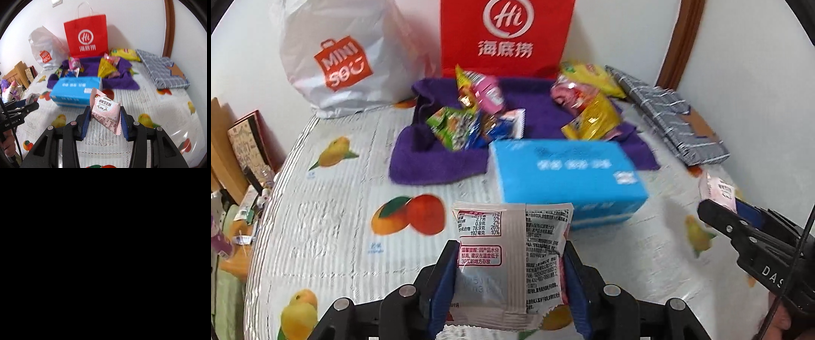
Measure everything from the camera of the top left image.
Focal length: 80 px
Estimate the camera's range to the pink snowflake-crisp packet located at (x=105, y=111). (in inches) 3.9 in
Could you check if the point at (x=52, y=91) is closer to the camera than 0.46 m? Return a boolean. true
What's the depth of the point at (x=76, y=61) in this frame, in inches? 13.1 in
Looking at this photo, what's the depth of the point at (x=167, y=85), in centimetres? 24.1 cm
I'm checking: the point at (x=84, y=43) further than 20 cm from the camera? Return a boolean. true
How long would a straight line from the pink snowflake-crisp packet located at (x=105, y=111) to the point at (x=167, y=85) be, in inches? 11.3 in
